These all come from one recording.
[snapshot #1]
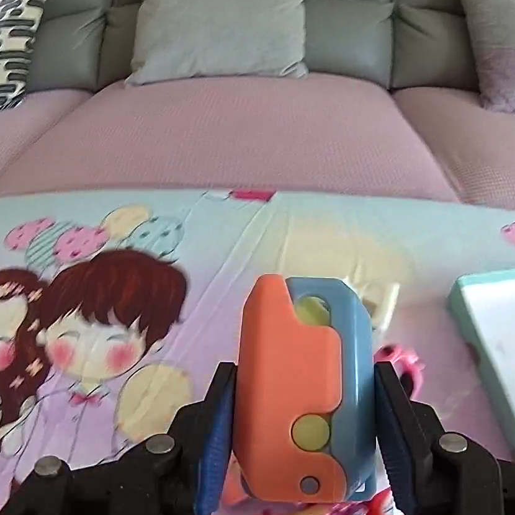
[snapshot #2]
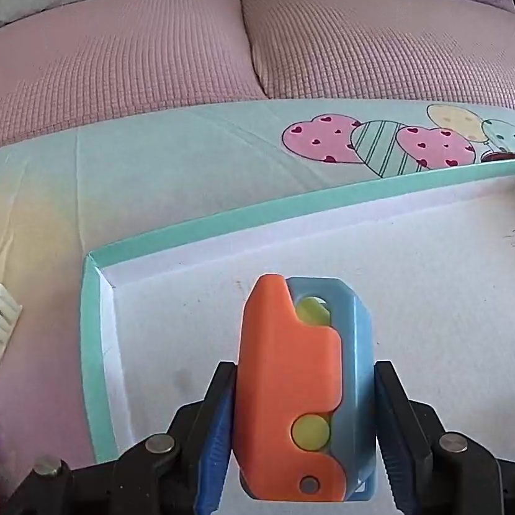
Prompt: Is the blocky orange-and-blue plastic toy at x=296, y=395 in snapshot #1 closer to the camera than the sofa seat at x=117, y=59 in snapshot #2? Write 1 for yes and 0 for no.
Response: 1

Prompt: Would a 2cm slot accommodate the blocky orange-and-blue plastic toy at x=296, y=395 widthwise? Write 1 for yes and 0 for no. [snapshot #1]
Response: 0

